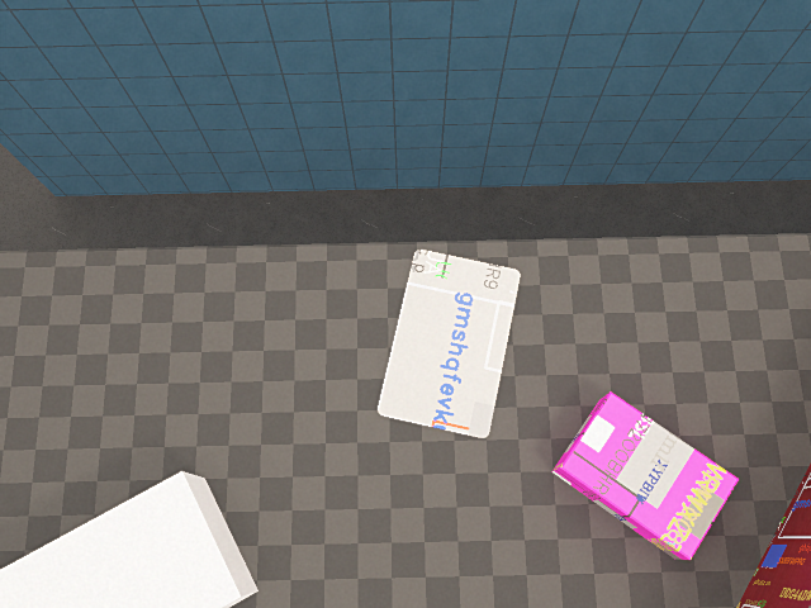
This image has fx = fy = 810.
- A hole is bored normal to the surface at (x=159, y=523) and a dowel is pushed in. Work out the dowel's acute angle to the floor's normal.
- 0 degrees
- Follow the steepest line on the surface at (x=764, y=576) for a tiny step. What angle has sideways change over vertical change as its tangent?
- 0 degrees
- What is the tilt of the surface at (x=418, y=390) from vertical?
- 90 degrees
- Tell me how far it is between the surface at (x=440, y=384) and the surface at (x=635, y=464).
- 9.6 cm
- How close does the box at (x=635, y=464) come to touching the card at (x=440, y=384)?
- 3.4 cm
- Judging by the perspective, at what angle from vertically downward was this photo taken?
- 16 degrees
